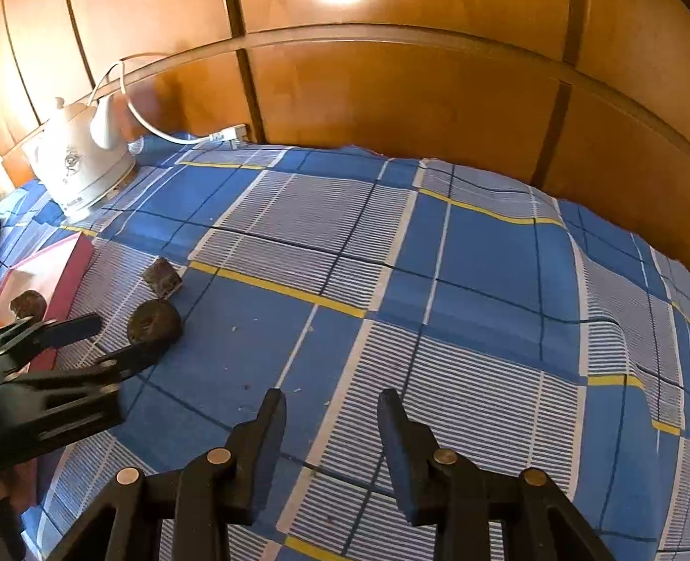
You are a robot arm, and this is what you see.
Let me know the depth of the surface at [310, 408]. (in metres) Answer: 0.18 metres
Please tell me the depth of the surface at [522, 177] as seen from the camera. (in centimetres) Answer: 33 centimetres
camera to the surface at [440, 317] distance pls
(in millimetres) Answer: 213 millimetres
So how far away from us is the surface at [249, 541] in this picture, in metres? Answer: 0.12 metres
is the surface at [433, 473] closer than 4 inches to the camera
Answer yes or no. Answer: yes
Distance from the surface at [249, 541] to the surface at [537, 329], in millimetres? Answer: 242 millimetres
